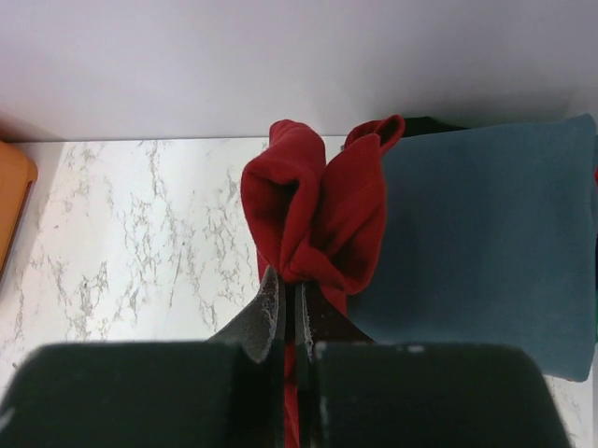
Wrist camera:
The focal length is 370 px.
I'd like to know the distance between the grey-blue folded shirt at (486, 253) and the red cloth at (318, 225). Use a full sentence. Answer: Taking depth into account, the grey-blue folded shirt at (486, 253) and the red cloth at (318, 225) are 0.241 m apart.
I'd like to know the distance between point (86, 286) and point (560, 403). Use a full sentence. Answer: Taking depth into account, point (86, 286) and point (560, 403) are 0.672 m apart.
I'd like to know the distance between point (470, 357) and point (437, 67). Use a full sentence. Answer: Taking depth into account, point (470, 357) and point (437, 67) are 0.355 m apart.
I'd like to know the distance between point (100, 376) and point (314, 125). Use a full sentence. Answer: Taking depth into account, point (100, 376) and point (314, 125) are 0.487 m apart.
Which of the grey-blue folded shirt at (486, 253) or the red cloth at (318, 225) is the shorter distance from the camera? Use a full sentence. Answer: Between the grey-blue folded shirt at (486, 253) and the red cloth at (318, 225), the one that comes first in depth is the red cloth.
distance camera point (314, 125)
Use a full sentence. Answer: The distance between the lens and point (314, 125) is 0.495 m.
